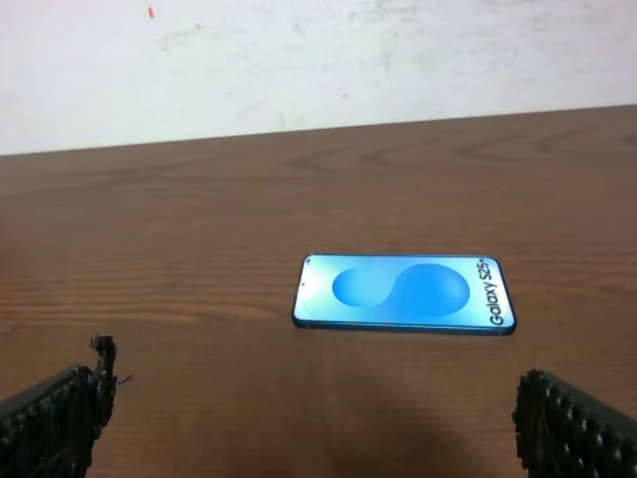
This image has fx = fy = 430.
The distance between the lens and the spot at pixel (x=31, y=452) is 0.074 meters.
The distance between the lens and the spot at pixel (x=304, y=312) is 0.320 meters.
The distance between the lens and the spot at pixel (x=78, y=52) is 0.548 meters.
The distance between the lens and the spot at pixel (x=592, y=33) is 0.544 meters.
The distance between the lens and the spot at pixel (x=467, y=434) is 0.242 meters.
